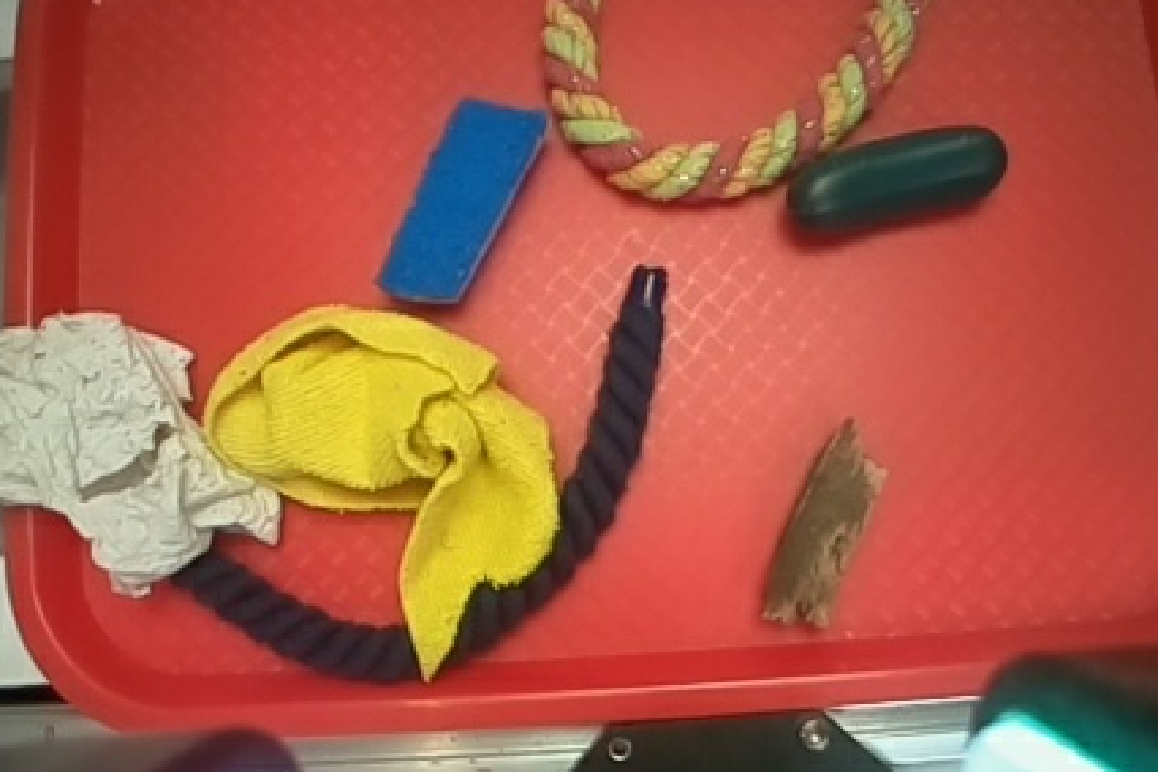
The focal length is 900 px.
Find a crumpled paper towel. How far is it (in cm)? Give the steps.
Pixel: (72, 444)
Edges: (62, 514), (153, 338)
Apparent size = √((153 - 62)² + (514 - 338)²) = 198 px
True size ≈ 6.2 cm
Depth = focal length · true size / apparent size = 900 · 6.2 / 198 = 28.2 cm
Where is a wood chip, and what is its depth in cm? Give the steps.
Pixel: (827, 525)
Edges: (791, 513), (859, 540)
Apparent size = √((859 - 791)² + (540 - 513)²) = 73 px
True size ≈ 2.2 cm
Depth = focal length · true size / apparent size = 900 · 2.2 / 73 = 27.1 cm
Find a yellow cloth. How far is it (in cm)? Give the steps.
Pixel: (387, 433)
Edges: (281, 325), (520, 581)
Apparent size = √((520 - 281)² + (581 - 325)²) = 350 px
True size ≈ 10.6 cm
Depth = focal length · true size / apparent size = 900 · 10.6 / 350 = 27.3 cm
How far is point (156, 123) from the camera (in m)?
0.298
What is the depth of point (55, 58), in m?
0.293
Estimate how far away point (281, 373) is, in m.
0.271
